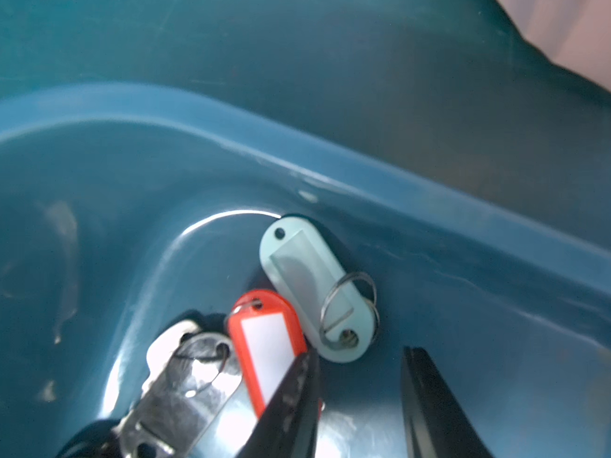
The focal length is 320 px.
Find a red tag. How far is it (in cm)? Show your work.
Pixel: (262, 323)
Edges: (238, 359), (304, 338)
Apparent span = √((304 - 238)² + (359 - 338)²) = 69 px
Physical span ≈ 2.0 cm
Depth = focal length · physical span / apparent span = 320 · 2.0 / 69 = 9.3 cm
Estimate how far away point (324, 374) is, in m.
0.107
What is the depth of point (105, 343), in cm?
10.1
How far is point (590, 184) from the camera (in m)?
0.112
